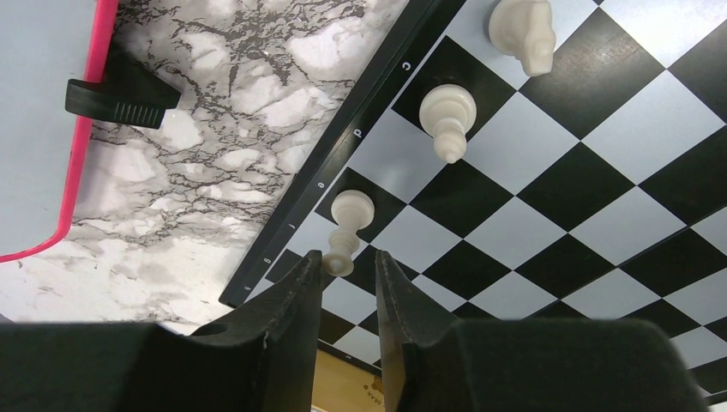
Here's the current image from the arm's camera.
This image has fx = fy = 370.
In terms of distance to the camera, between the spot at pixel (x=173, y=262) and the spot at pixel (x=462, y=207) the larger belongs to the spot at pixel (x=173, y=262).
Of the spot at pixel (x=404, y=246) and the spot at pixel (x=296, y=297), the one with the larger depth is the spot at pixel (x=404, y=246).
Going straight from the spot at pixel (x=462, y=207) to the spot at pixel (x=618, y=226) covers 7 centimetres.
